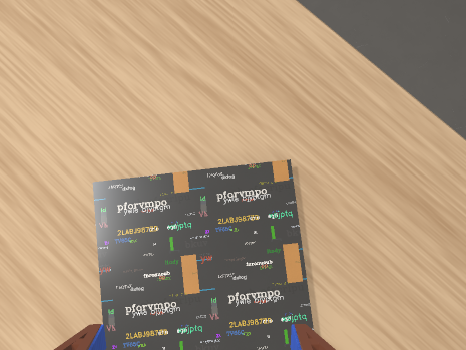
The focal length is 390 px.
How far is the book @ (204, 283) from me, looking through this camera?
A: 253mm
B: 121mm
A
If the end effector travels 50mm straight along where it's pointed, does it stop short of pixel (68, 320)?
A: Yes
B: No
A
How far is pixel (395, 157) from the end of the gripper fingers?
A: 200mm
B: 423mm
A
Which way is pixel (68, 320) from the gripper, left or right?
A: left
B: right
A
